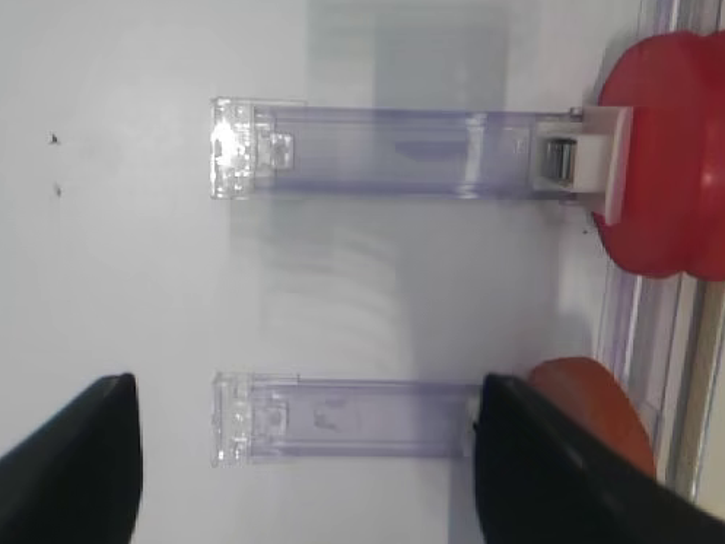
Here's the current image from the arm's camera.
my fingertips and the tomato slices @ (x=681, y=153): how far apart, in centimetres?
Approximately 15.4 cm
